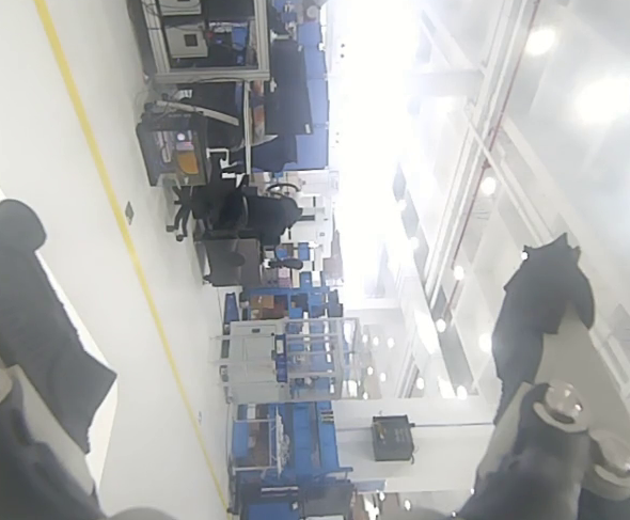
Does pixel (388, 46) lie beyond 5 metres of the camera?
Yep
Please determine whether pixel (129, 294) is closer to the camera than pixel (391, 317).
Yep
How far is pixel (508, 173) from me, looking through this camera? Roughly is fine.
6.0 metres
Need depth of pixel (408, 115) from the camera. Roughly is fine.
6.8 metres
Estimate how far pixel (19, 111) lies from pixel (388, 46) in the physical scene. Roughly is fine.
5.4 metres
